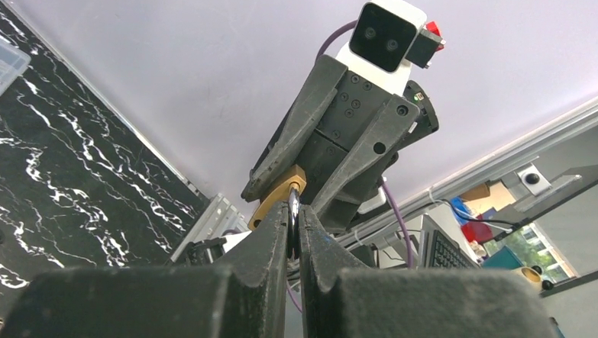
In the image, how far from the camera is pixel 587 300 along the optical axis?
2.260 meters

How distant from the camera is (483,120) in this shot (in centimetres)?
68.1

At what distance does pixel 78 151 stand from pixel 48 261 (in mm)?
225

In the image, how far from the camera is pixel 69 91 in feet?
2.227

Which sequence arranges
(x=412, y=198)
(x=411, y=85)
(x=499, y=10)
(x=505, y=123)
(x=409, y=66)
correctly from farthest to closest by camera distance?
(x=412, y=198), (x=505, y=123), (x=499, y=10), (x=411, y=85), (x=409, y=66)

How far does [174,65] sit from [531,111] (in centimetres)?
75.2

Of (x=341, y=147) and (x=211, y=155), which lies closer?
(x=341, y=147)

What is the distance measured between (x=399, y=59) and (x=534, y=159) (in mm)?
644

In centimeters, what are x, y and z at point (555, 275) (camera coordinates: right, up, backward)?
(196.4, -81.7, -248.8)

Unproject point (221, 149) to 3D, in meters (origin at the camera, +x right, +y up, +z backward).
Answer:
(-0.190, 0.047, -0.809)

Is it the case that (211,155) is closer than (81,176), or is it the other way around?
(81,176)

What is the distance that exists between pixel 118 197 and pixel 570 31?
890 mm

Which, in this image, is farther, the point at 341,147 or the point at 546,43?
the point at 546,43

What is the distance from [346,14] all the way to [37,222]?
629 millimetres

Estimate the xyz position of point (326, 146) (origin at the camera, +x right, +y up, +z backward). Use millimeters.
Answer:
(18, 15, -220)

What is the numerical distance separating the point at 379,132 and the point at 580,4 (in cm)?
61.0

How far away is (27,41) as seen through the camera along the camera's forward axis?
663 millimetres

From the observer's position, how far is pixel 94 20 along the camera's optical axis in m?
0.708

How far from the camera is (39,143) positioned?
1.874ft

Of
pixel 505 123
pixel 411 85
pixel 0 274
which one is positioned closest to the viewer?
pixel 411 85

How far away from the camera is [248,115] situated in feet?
2.467

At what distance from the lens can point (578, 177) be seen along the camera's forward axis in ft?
2.010

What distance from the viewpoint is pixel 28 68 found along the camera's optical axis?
0.634m
